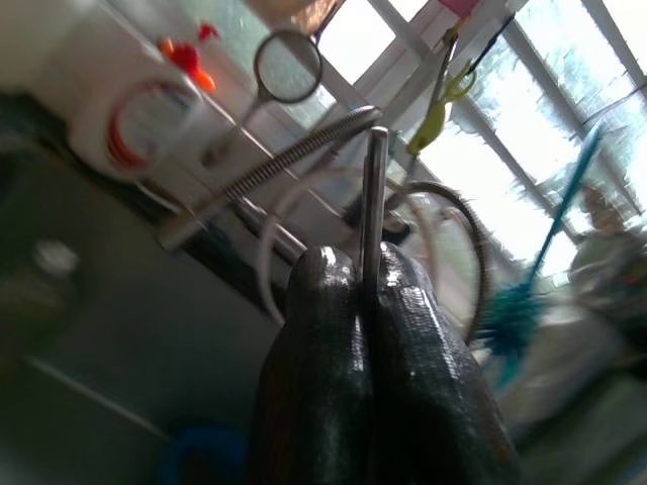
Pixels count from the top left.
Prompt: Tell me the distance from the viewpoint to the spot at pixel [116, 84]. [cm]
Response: 38.1 centimetres

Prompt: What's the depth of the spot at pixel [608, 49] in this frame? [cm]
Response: 59.7 centimetres

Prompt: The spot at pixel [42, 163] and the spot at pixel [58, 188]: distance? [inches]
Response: 1.0 inches

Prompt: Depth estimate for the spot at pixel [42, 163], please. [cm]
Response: 37.7 centimetres

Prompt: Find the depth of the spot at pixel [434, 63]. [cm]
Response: 48.2 centimetres

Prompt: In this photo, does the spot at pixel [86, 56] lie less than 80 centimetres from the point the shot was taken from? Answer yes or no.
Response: yes

